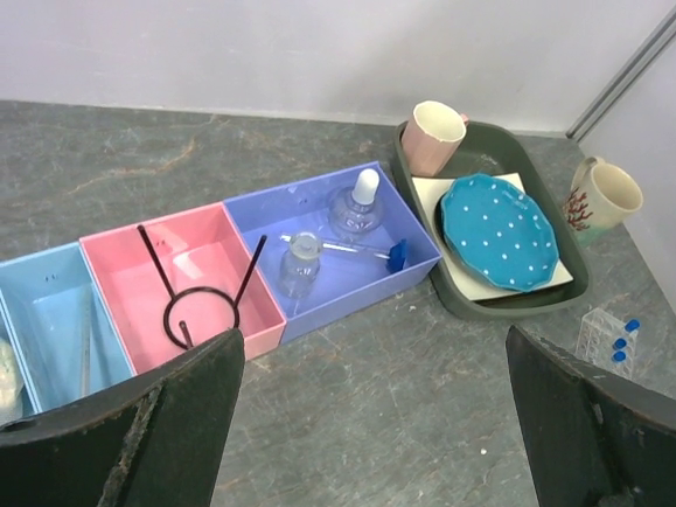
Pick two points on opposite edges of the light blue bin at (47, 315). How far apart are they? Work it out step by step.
Physical span ≈ 10.2 cm
Edge pixels: (9, 342), (104, 308)
Span in the image = sqrt((104 - 9)^2 + (342 - 308)^2) = 101 px
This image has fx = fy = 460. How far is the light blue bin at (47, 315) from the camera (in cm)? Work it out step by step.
Distance from the camera = focal length * physical span / span in the image = 460 * 10.2 / 101 = 46.5 cm
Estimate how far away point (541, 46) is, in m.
0.770
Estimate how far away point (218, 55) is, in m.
0.621
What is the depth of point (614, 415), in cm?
8.2
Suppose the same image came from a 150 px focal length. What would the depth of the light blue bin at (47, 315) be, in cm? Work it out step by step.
Distance from the camera = focal length * physical span / span in the image = 150 * 10.2 / 101 = 15.1 cm
